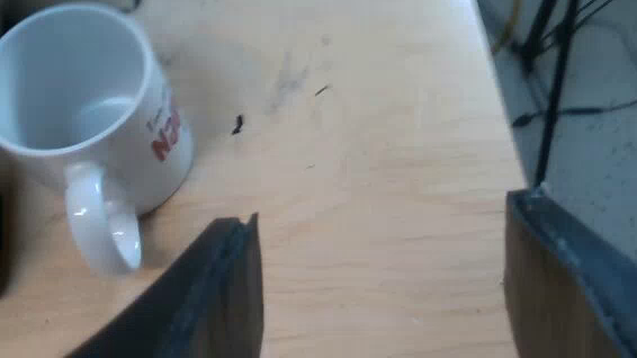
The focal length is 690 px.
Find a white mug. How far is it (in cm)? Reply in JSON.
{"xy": [87, 121], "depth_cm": 40.7}
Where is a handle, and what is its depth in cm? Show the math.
Pixel: (101, 217)
Opposite edges: (85, 163), (119, 274)
Span in the image = sqrt((119 - 85)^2 + (274 - 163)^2) = 116 px
Real span ≈ 5.7 cm
Depth = focal length * real span / span in the image = 690 * 5.7 / 116 = 33.9 cm
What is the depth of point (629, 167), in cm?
120.9
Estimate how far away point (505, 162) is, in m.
0.409
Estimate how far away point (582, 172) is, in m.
1.204
